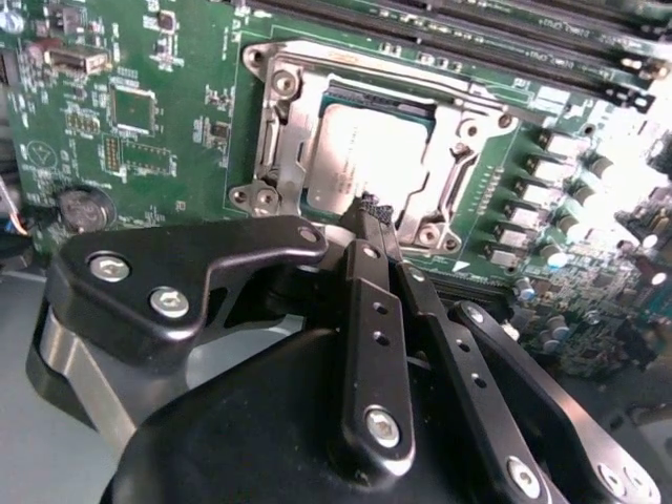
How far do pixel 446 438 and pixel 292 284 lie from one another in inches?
2.06

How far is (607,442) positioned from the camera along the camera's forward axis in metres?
0.09

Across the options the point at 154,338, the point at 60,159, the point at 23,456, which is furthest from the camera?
the point at 60,159

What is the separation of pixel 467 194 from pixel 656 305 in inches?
4.32

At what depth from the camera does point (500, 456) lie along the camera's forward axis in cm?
6.8

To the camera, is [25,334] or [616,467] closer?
[616,467]

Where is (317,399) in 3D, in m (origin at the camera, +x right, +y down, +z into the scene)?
(-0.003, 0.026, 0.073)

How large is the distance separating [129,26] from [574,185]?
0.18 meters

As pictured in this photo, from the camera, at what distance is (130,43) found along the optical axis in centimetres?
14.8

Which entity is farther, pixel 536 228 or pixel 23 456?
pixel 536 228

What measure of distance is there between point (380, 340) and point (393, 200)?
9.5cm

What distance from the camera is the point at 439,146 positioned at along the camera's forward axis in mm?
154

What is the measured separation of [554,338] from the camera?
0.656 feet

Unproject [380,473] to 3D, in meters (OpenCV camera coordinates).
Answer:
(0.007, 0.033, 0.060)

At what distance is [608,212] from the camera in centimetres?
17.2

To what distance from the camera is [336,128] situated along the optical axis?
0.15m

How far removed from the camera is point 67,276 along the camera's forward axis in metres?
0.07
